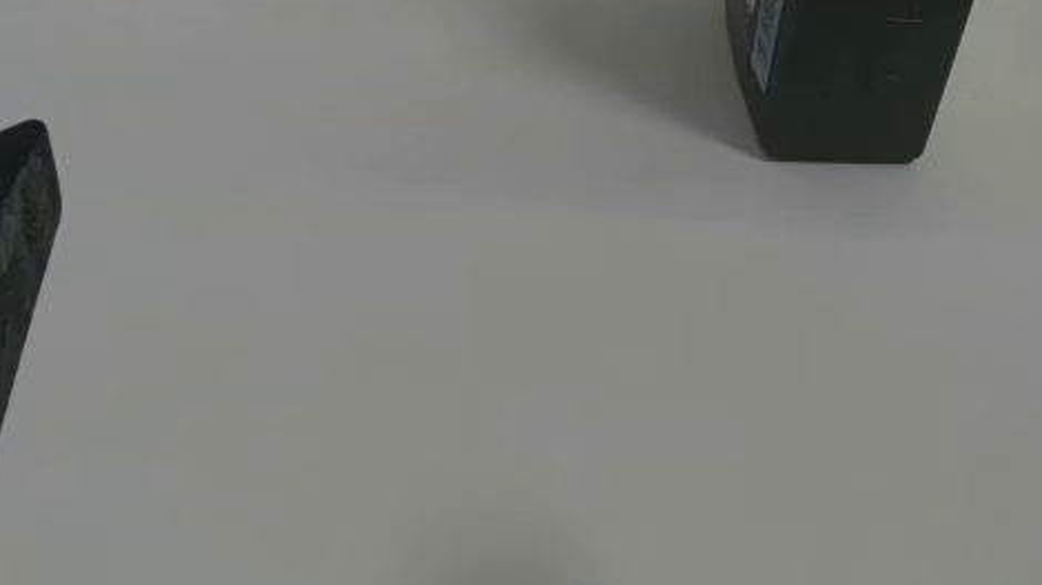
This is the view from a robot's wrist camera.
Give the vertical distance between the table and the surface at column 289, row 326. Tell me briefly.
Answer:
Relative to the table, the height of the surface at column 289, row 326 is 0.0in.
